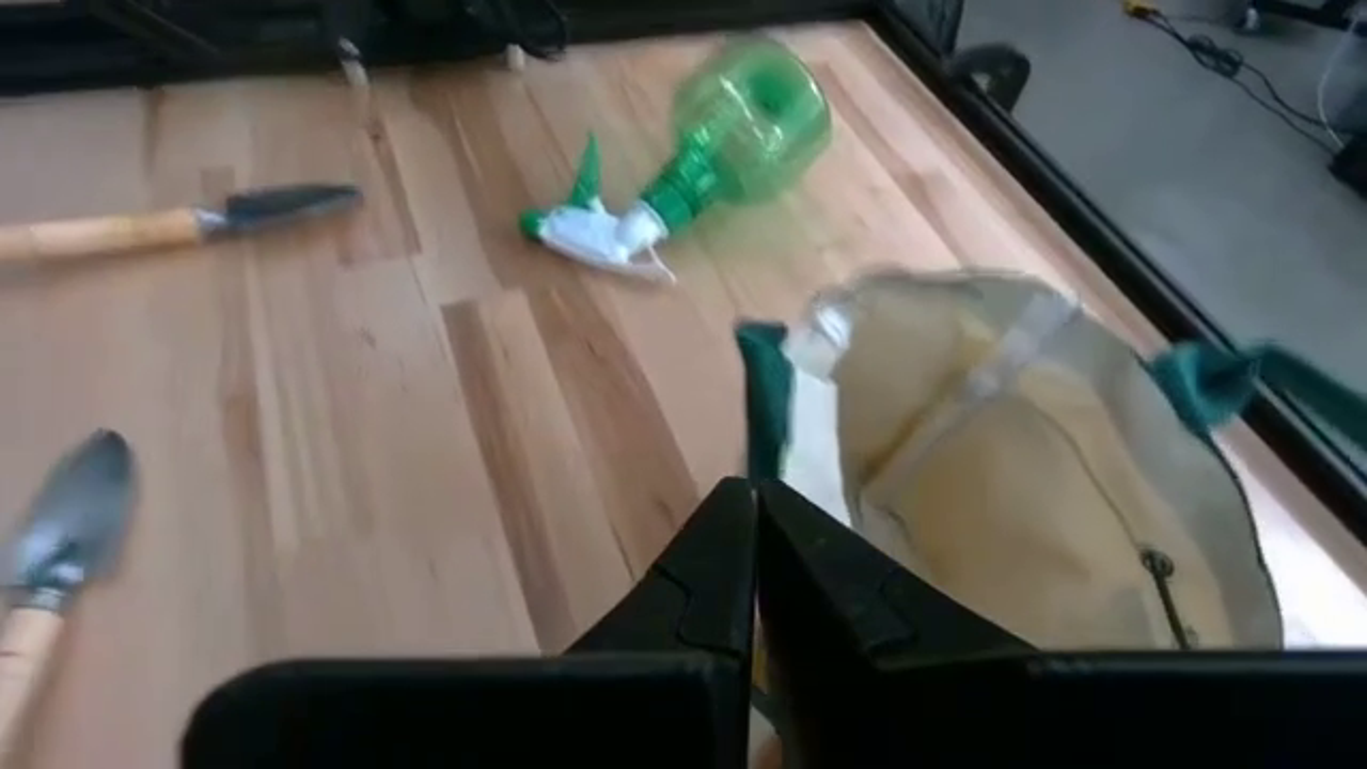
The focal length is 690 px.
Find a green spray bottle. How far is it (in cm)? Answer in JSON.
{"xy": [752, 110], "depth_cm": 39.6}
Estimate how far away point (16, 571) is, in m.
0.258
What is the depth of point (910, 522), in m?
0.318
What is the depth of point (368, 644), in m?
0.269
